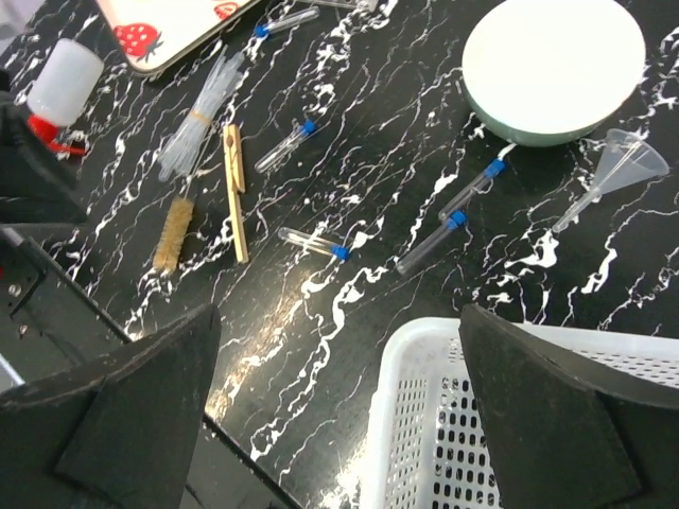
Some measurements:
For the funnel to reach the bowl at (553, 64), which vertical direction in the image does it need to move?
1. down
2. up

2. up

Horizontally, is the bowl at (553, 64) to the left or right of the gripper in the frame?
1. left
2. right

2. right

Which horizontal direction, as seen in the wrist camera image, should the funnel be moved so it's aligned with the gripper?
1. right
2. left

2. left

